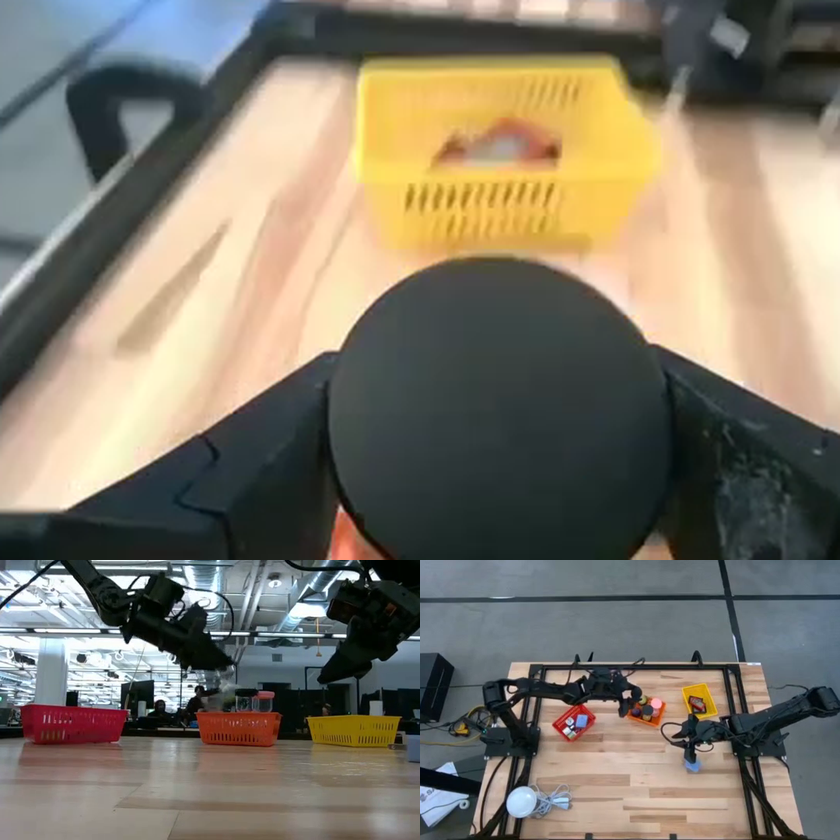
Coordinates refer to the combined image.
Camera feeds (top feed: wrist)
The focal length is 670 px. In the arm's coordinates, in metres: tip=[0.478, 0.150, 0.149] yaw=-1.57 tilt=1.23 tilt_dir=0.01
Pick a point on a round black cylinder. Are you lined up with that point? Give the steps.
Round black cylinder: pixel (497, 427)
Going straight down, the gripper lands at: (495, 380)
Offset right in the picture: about -0.002 m
Offset up in the picture: about -0.020 m
Picture right, in the arm's axes = (cos(yaw), sin(yaw)) = (cos(-1.57), sin(-1.57)) = (0.001, -1.000)
Picture up, in the arm's axes = (-sin(yaw), cos(yaw)) = (1.000, 0.001)
Move = offset right * picture right + offset up * picture up = -0.002 * (0.001, -1.000) + (-0.020) * (1.000, 0.001) = (-0.020, 0.002) m
Goal = tip + move = (0.478, 0.150) + (-0.020, 0.002) = (0.458, 0.152) m
Distance to move = sqrt((-0.020)^2 + 0.002^2) = 0.02010 m
Lined up (within 0.02 m)? 0.02010 >= 0.02, so no
